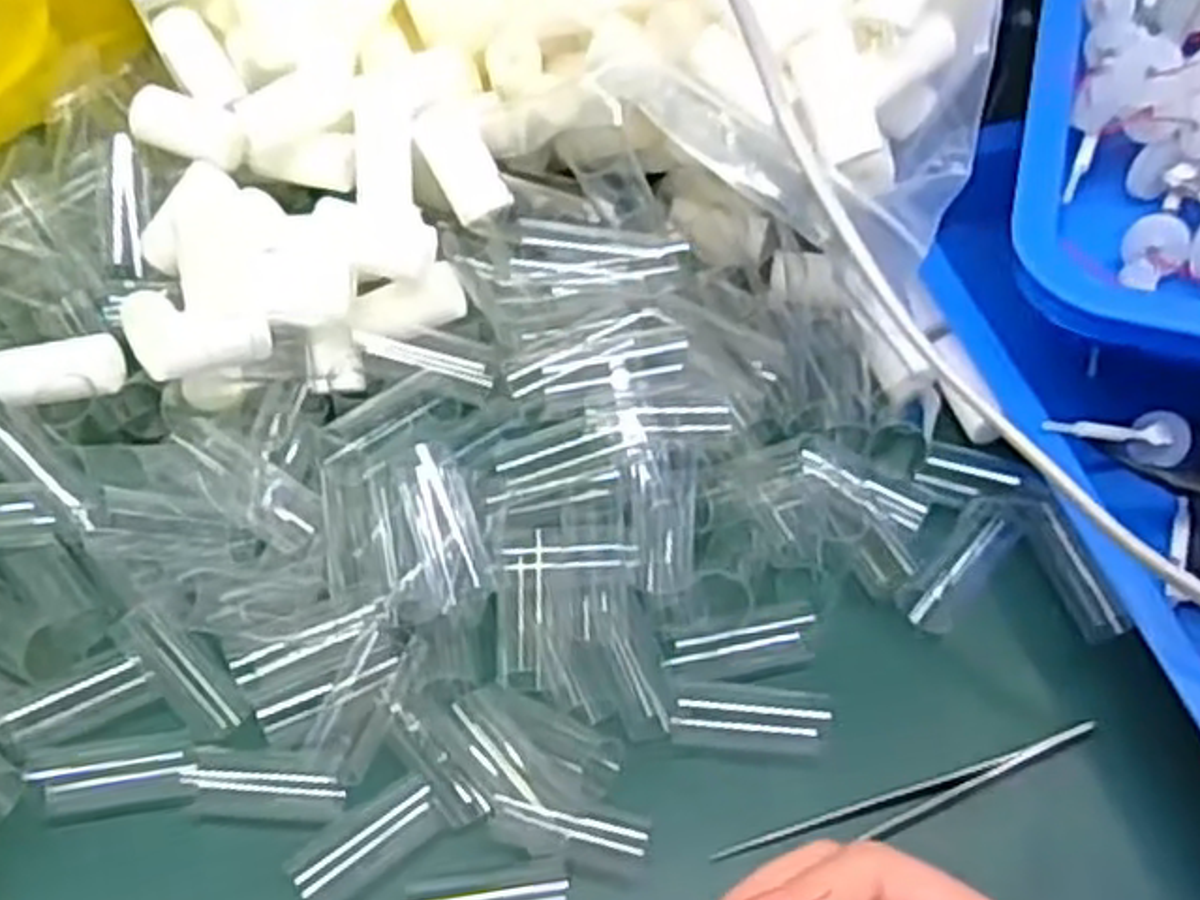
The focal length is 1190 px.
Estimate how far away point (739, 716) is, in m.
0.38
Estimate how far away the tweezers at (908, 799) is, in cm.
37.5
